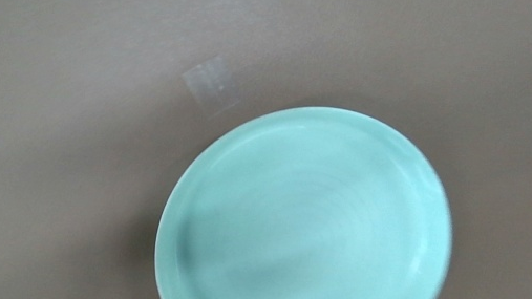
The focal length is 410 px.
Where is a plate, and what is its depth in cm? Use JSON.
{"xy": [304, 226], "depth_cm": 26.4}
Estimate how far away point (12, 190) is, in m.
0.246
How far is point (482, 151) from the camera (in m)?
0.264
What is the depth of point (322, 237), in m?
0.268
